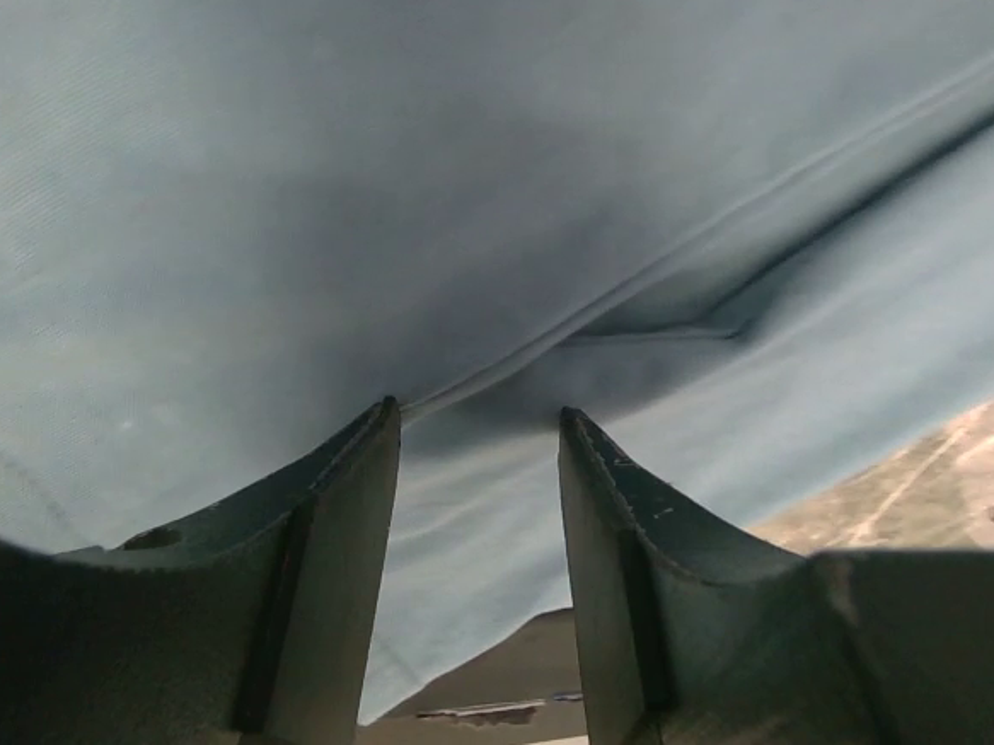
Q: Test item: indicate whether the cloth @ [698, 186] is located left or right of the gripper.
A: Right, I think.
Q: camera to the cloth distance pls
Round it.
A: Depth: 14 cm.
